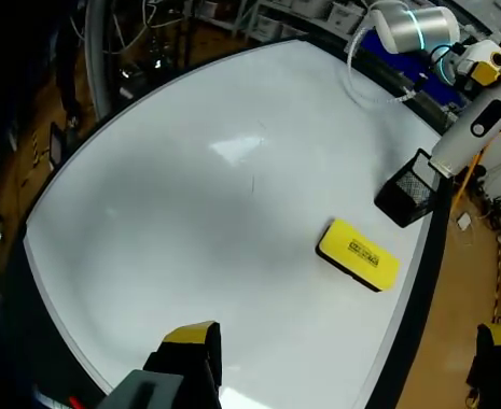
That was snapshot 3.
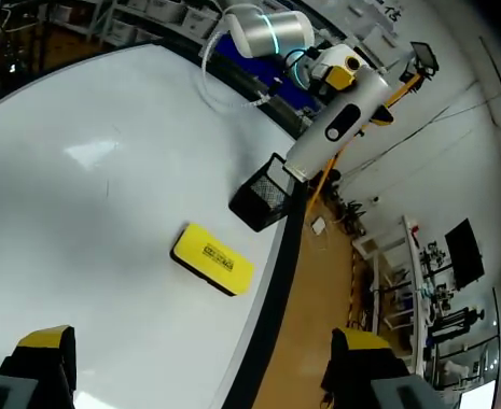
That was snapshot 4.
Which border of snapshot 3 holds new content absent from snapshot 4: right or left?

left

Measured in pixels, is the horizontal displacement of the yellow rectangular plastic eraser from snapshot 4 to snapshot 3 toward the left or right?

right

